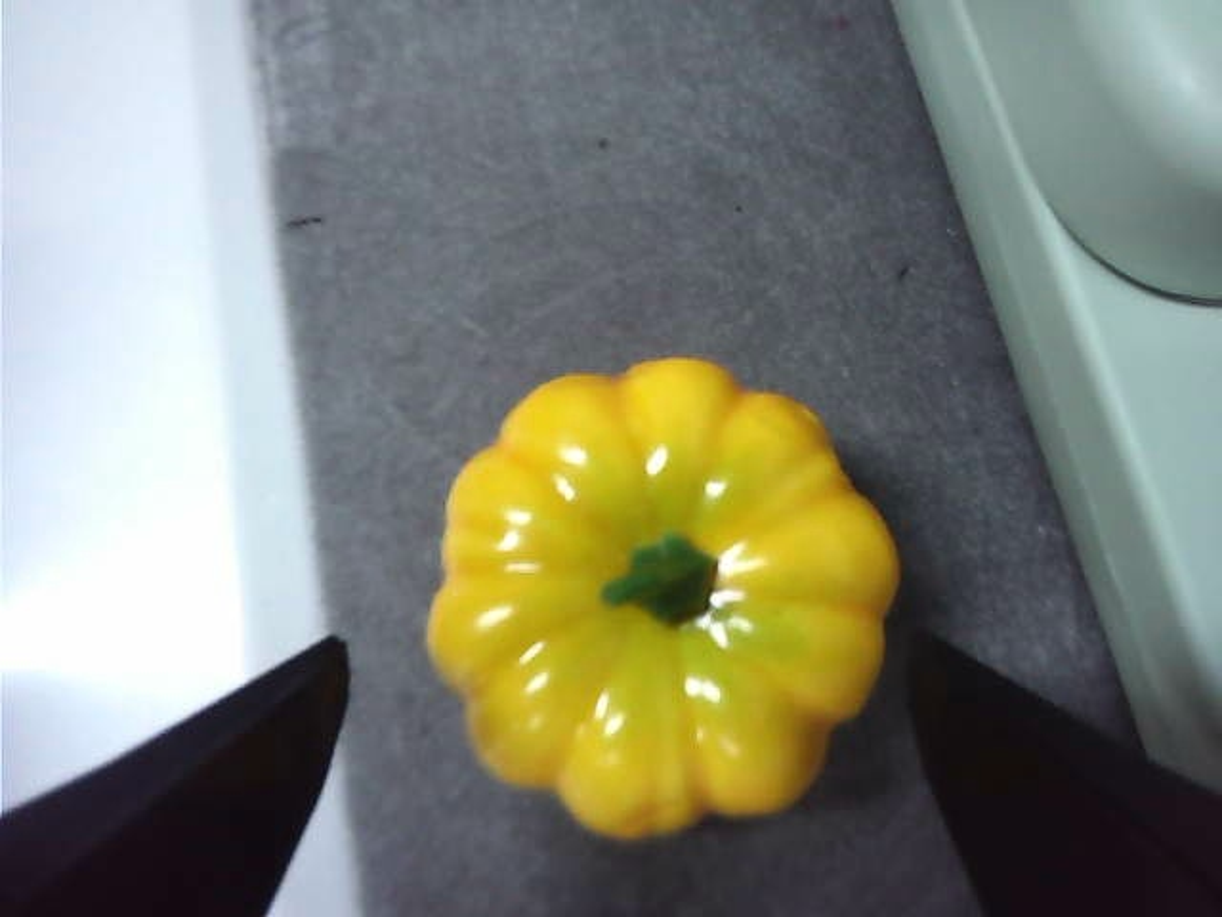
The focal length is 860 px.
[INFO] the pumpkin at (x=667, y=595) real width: 7.3 centimetres.
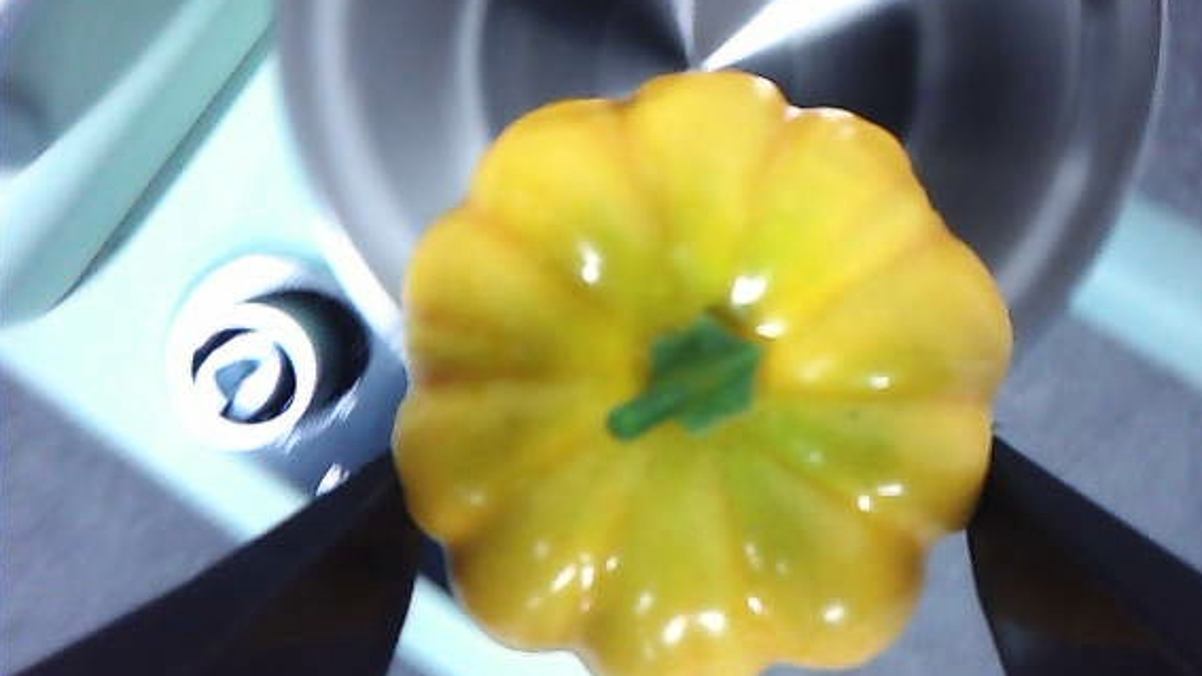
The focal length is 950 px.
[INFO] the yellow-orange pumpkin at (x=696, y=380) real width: 7.0 centimetres.
